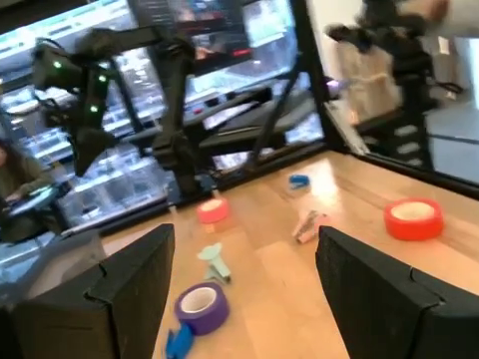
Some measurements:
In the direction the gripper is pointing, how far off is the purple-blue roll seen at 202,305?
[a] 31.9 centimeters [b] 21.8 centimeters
b
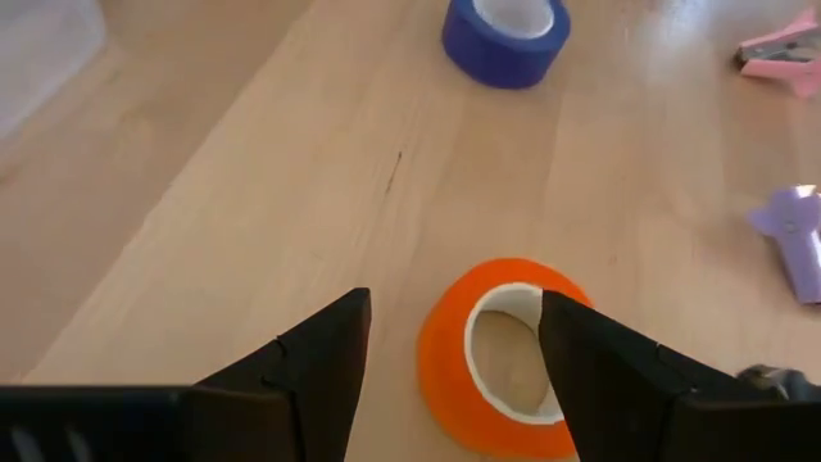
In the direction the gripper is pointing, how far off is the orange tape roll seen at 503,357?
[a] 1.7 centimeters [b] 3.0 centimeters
b
